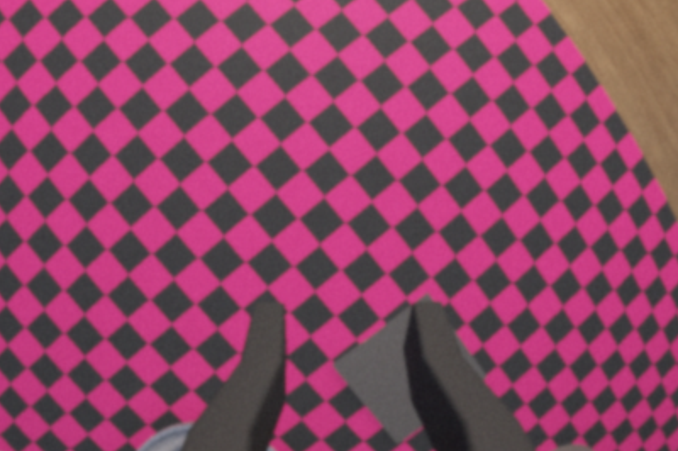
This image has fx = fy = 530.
Question: Is the tile still farther away than 0.3 m along the line the tool tip is pointing?
Answer: No

Question: What lateral offset do the fingertips have to make up to be aligned with the tile in m?
Answer: 0.053 m to the right, more or less.

Question: In the direction the gripper is pointing, how far off is point <185, 302> in m?
Answer: Around 0.173 m forward.

